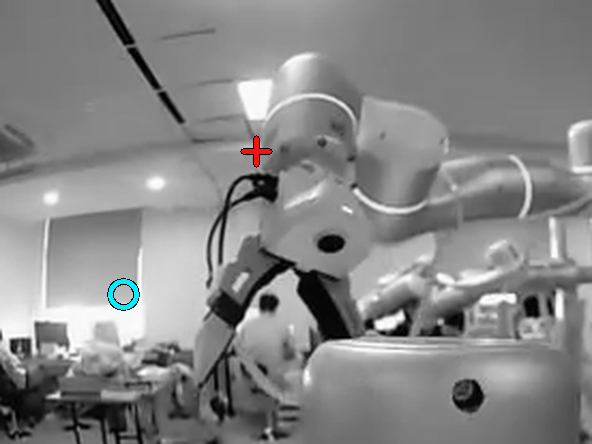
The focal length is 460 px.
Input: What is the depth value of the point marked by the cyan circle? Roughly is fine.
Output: I'd estimate 4.8 metres.
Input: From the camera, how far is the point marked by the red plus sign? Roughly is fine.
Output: The camera is 4.1 metres from the point marked by the red plus sign.
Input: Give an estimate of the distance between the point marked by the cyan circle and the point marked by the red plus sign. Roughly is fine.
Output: Close to 2.2 metres.
